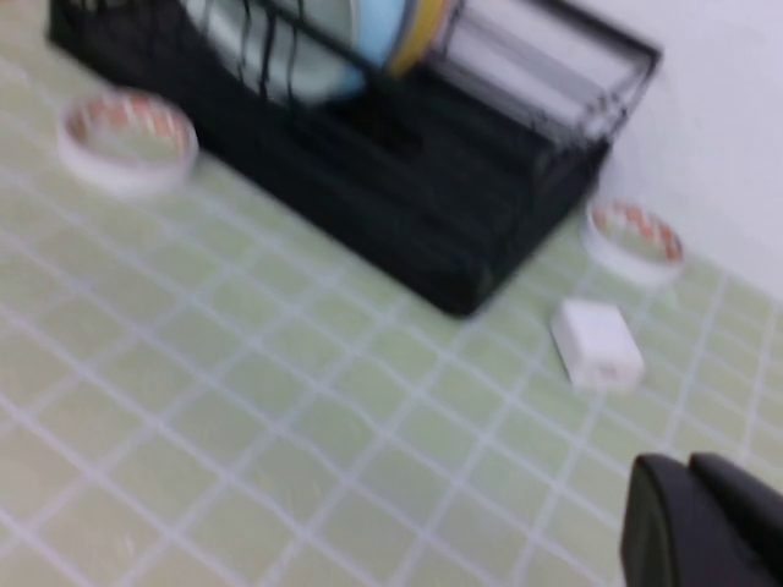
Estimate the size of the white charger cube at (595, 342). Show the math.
True span ~ 6.7 cm
Edge pixels: (579, 300), (615, 392)
Span in the image = sqrt((615 - 579)**2 + (392 - 300)**2) = 99 px
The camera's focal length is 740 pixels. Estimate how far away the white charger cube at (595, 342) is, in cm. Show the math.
Distance from the camera = focal length * true span / span in the image = 740 * 6.7 / 99 = 50.1 cm
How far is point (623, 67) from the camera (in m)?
0.655
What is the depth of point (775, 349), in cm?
59.8
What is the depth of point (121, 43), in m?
0.574
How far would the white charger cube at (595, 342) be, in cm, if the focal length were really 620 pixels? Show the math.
Distance from the camera = focal length * true span / span in the image = 620 * 6.7 / 99 = 42.0 cm
